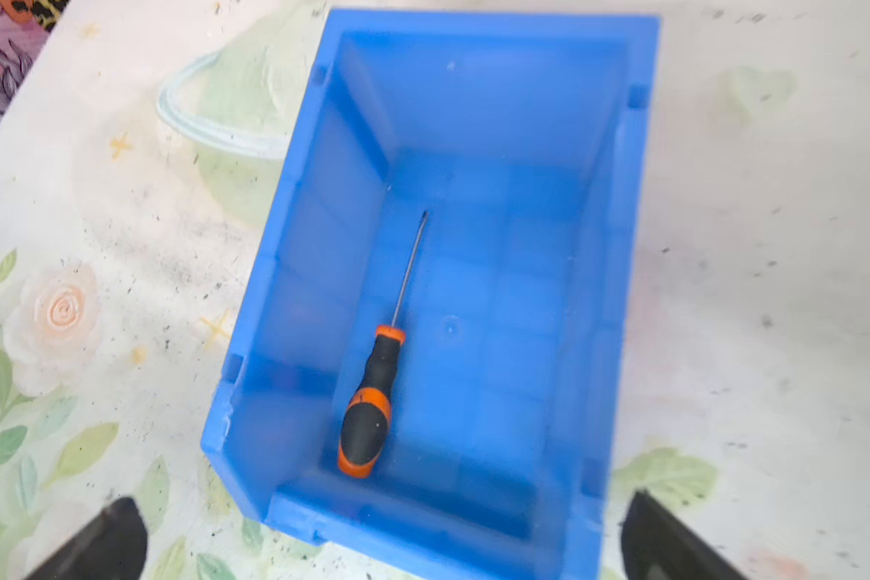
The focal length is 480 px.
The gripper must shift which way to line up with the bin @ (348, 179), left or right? left
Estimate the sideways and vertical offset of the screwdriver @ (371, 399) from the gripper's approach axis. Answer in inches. left: 0.1 in / down: 4.5 in
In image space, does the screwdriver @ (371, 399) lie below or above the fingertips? above
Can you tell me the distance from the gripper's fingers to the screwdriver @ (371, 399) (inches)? approximately 7.4 in
